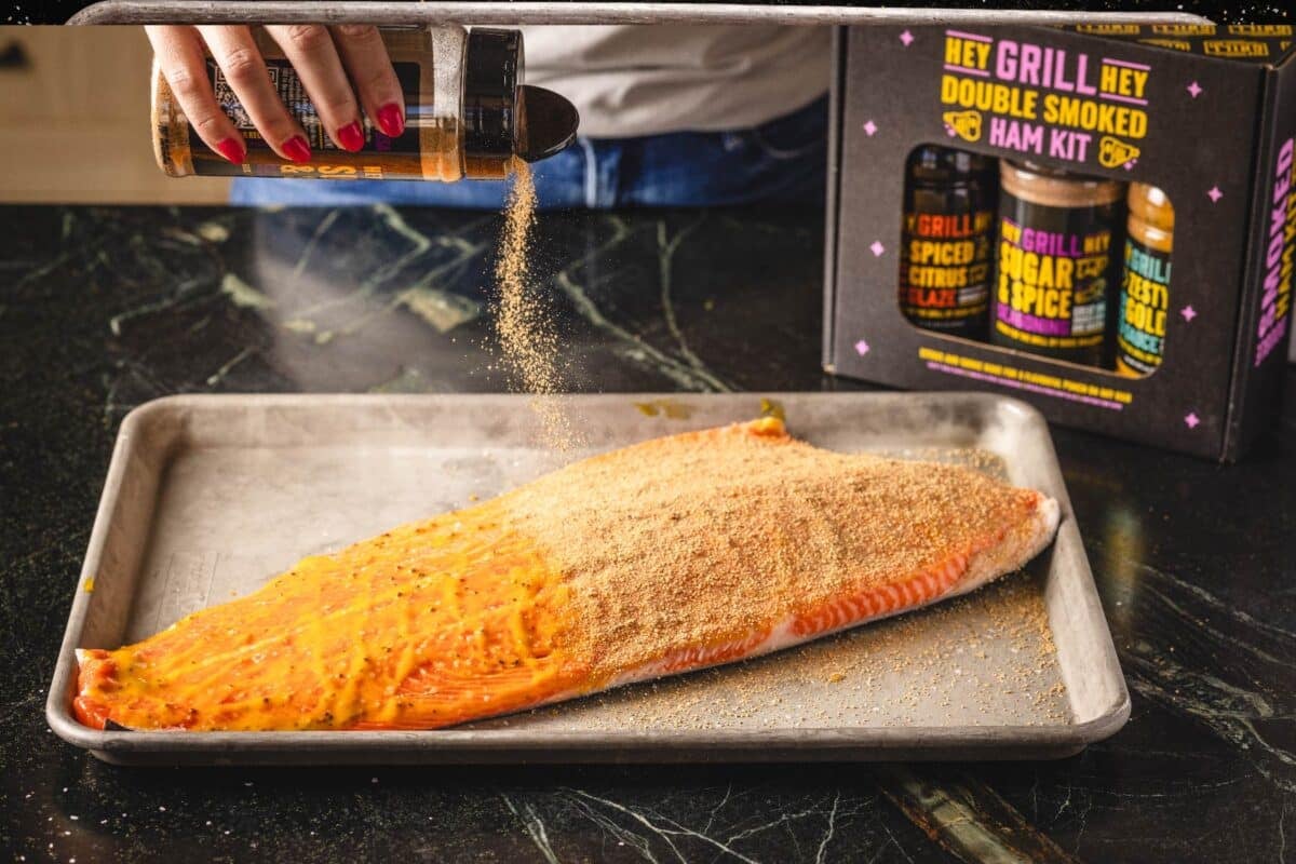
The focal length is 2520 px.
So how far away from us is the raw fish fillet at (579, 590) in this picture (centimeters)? 112.4 cm
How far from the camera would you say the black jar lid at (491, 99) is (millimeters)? 966 mm
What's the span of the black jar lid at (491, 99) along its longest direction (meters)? 0.057 m
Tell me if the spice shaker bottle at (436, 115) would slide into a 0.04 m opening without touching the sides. nope
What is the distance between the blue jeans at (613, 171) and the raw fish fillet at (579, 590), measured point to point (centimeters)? 41.2 cm
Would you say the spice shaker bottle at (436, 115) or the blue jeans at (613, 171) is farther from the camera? the blue jeans
